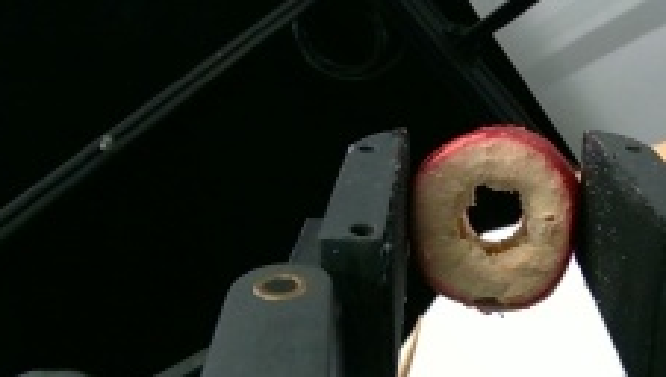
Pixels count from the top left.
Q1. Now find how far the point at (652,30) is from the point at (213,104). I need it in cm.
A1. It's about 104.2 cm.

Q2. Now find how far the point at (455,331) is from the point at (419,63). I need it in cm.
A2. It's about 113.4 cm.

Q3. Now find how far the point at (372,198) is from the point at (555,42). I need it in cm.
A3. It's about 172.6 cm.

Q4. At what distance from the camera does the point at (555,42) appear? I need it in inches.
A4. 65.2 in, roughly.

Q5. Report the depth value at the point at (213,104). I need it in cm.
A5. I'd estimate 136.4 cm.

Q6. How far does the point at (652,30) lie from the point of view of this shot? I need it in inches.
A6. Approximately 56.9 in.

